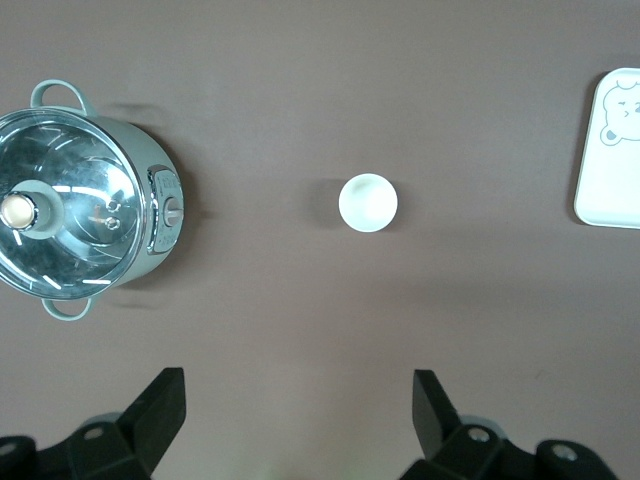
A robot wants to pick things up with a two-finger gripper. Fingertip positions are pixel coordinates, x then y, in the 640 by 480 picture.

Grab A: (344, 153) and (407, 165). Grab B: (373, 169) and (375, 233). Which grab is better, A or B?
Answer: B

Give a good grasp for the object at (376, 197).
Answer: [[343, 224], [390, 178]]

